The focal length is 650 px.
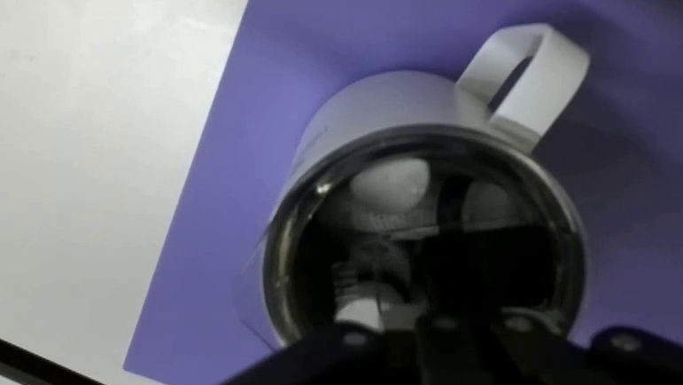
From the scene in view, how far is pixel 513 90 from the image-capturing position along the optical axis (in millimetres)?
169

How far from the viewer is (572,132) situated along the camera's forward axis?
0.251 meters

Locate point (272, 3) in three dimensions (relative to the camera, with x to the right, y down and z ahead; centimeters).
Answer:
(-2.5, -6.9, 24.2)

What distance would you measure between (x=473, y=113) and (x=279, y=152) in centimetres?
10.0

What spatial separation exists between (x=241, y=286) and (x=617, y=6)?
180 millimetres

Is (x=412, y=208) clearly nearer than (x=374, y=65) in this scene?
Yes

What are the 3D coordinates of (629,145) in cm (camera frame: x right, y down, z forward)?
(11.0, -1.8, 25.2)

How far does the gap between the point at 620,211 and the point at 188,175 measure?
175mm

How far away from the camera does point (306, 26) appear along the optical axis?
0.244 m

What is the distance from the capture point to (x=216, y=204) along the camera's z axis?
0.270 metres

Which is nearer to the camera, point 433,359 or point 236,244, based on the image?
point 433,359

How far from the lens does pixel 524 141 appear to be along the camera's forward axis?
16.9cm

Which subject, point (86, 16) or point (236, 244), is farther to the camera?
point (236, 244)

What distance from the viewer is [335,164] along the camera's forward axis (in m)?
0.160

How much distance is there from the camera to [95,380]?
1.009ft

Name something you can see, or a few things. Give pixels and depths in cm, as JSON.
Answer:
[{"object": "dark lid", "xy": [379, 201], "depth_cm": 17.2}]

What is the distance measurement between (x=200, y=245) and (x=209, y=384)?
7.1 centimetres

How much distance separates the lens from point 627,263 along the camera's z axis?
268 millimetres
